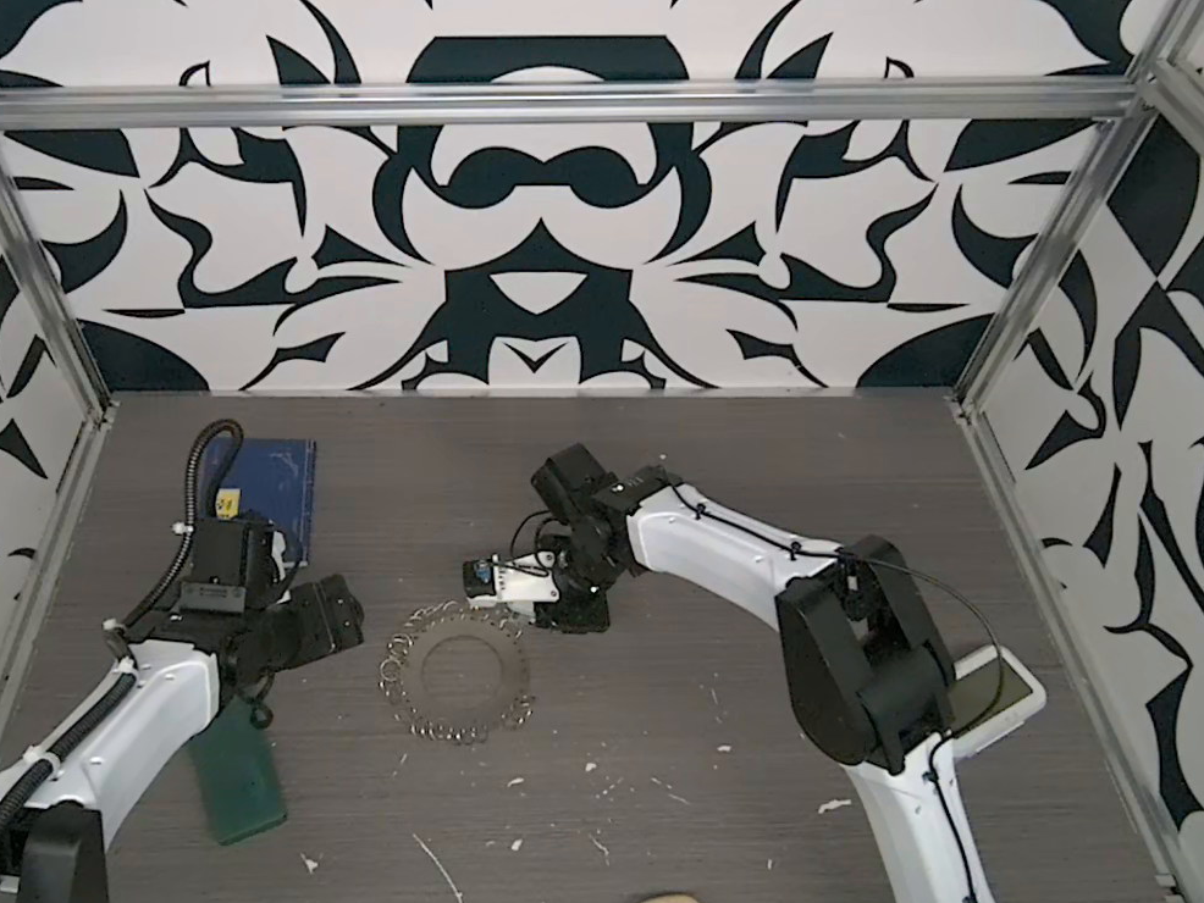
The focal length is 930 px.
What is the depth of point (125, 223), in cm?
106.7
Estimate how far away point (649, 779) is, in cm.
90.5
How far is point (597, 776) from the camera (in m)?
0.91
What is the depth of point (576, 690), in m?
0.96
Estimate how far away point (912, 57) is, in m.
0.94
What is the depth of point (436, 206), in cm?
105.9
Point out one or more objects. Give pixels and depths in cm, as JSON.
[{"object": "blue booklet", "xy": [274, 474], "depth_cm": 112.7}, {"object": "green plastic card", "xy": [236, 759], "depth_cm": 90.1}]
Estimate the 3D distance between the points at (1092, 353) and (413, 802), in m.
0.89
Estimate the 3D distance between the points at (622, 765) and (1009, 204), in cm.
77.1
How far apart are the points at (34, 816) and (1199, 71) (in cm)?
114.1
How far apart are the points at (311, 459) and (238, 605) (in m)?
0.47
